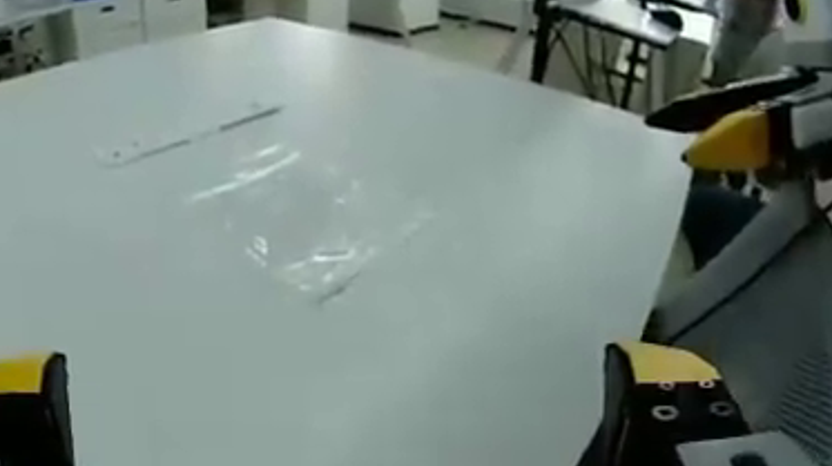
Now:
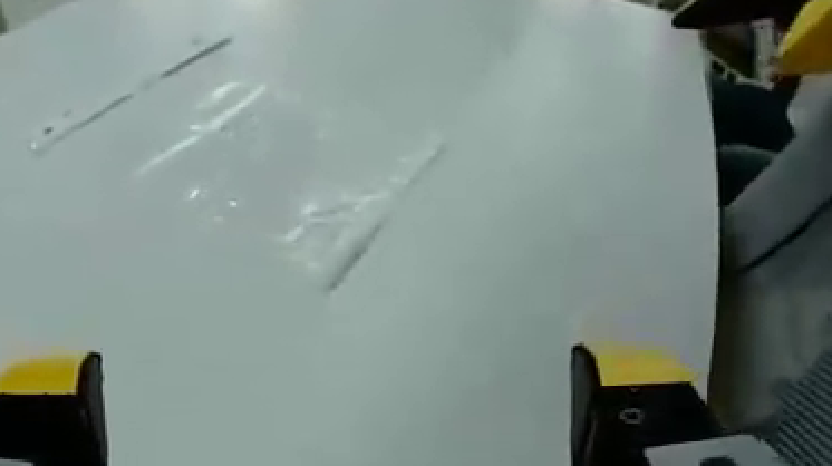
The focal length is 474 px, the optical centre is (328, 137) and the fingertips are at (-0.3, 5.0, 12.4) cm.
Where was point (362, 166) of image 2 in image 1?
[370, 224]
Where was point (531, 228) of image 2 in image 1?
[488, 289]
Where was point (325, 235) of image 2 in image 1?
[321, 270]
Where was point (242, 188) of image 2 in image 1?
[265, 228]
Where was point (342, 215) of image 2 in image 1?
[340, 257]
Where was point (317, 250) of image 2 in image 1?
[311, 280]
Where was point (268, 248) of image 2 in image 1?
[272, 276]
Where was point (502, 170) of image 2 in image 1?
[478, 245]
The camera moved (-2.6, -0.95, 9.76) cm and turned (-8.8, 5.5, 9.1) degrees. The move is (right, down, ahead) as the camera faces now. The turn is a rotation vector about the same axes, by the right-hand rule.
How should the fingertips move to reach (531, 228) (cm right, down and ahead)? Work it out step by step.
Same point in image 1: (488, 289)
Lens distortion: noticeable, but triangulation still works here
With the camera's turn undone = (488, 289) rotated by (8.8, -5.5, -9.1) degrees = (450, 187)
Shift in x = 450 − 531 = -81 px
Pixels from centre = 450 − 328 = 122 px
Depth = (focal length × move right − pixels from centre × move ahead) / shift = (474 × (-2.6) − 122 × 9.76) / (-81) = (-1232.4 − 1190.72) / (-81) = -2423.12 / (-81) = 29.9 cm
Right of the camera ≈ 13.9 cm
Down from the camera ≈ 6.2 cm
Offset = (right, down, depth) − fingertips = (13.9, 6.2, 29.9) − (-0.3, 5.0, 12.4) = (14.2, 1.2, 17.5) cm
Between the fingers? no
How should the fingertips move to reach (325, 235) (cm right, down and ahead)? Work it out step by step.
Same point in image 1: (321, 270)
Lens distortion: too large to triangulate
Estimated depth ≈ 31.0 cm
Right of the camera = (x − centre x) × depth / focal length = (325 − 328) × 31.0 / 474 = -0.2 cm
Down from the camera = (y − centre y) × depth / focal length = (235 − 137) × 31.0 / 474 = 6.4 cm
Offset = (right, down, depth) − fingertips = (-0.2, 6.4, 31.0) − (-0.3, 5.0, 12.4) = (0.1, 1.4, 18.6) cm
Between the fingers? no
